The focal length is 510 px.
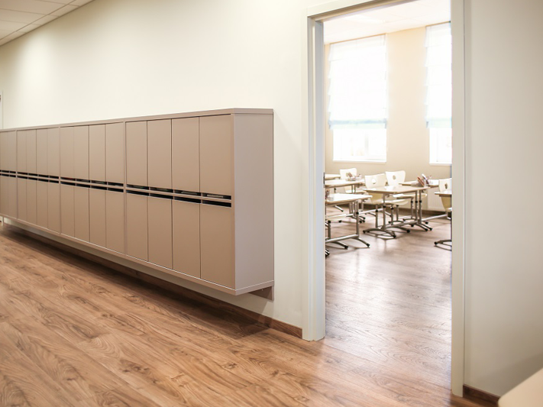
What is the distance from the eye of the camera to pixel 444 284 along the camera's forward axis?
16.2ft

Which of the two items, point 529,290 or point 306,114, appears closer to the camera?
point 529,290

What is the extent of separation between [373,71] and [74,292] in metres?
7.35

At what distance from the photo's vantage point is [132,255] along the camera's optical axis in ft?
15.7

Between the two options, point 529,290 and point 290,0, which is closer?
point 529,290

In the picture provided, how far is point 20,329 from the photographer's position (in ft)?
12.5

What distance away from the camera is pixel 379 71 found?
9.94 m

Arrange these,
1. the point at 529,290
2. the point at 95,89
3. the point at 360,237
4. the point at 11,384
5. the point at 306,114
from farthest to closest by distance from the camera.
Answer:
the point at 360,237 > the point at 95,89 > the point at 306,114 > the point at 11,384 > the point at 529,290

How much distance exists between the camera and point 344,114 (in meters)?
10.6

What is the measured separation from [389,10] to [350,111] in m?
2.73

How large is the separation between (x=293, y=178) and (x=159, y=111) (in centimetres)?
194

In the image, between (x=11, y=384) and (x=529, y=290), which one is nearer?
(x=529, y=290)

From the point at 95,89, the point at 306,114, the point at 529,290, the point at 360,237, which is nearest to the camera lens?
the point at 529,290

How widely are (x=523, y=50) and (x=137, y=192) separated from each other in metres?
3.36

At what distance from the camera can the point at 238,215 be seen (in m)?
3.57

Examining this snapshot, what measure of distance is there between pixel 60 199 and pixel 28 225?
154cm

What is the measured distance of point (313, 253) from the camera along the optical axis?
3544 mm

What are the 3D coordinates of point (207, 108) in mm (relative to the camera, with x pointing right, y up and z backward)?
(-547, 814, -4354)

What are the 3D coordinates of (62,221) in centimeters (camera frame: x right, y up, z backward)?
(-250, -21, -613)

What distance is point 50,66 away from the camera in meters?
7.18

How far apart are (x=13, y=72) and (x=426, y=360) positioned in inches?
314

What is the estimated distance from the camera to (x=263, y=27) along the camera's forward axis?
3.77 metres

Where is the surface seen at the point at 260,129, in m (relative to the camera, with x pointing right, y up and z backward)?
(-0.08, 0.53, -3.66)
